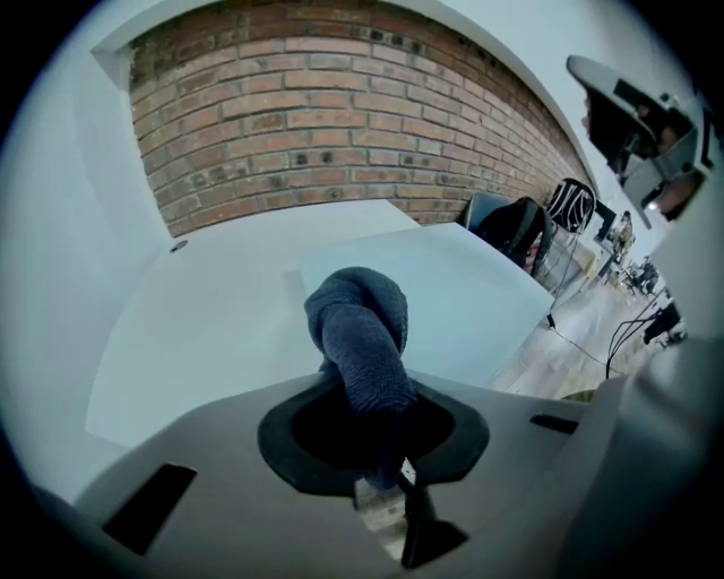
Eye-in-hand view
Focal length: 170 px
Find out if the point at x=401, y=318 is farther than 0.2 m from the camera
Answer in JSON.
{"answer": false}
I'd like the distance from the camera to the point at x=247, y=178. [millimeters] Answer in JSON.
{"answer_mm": 399}
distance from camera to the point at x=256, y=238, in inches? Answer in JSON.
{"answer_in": 15.2}
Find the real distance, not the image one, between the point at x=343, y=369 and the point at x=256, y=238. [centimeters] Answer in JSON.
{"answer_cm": 43.8}
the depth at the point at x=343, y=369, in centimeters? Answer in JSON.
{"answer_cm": 8.2}
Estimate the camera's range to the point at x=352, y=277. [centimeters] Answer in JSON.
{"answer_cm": 11.1}
